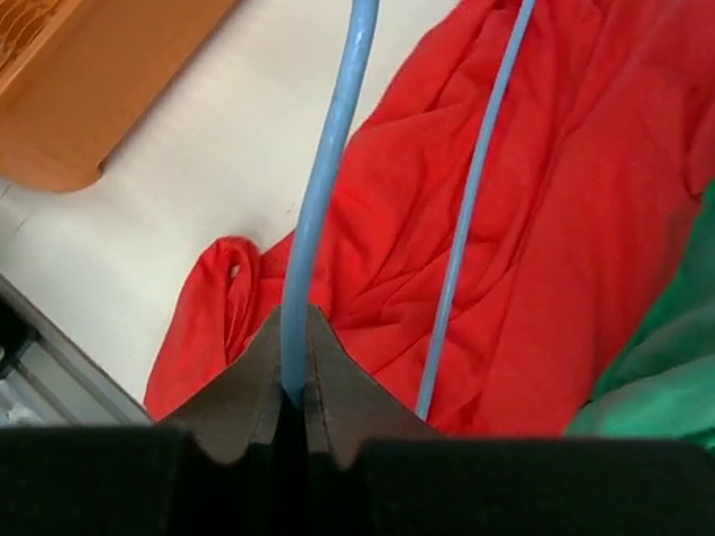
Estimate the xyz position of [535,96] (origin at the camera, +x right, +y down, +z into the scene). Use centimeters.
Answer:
(12.7, -12.3, 45.0)

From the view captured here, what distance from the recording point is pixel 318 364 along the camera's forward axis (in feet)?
0.343

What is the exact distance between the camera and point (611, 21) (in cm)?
43.1

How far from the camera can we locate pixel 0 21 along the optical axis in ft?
1.948

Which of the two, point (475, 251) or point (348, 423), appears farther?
point (475, 251)

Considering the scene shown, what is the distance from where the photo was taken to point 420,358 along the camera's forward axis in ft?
1.422

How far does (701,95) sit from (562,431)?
0.736 ft

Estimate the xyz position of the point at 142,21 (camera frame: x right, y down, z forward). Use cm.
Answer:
(-16.9, -19.4, 46.3)

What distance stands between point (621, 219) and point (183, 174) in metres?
0.353

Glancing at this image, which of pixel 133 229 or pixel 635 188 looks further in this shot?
pixel 133 229

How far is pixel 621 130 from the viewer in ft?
1.296

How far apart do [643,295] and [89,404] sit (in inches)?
16.70

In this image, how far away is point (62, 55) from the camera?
1.361 ft

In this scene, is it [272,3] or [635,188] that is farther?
[272,3]

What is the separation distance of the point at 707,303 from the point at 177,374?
340 millimetres

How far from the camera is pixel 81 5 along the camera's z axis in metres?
0.400

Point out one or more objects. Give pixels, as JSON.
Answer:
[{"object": "blue hanger", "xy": [338, 100]}]

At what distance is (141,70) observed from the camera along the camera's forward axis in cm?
49.9
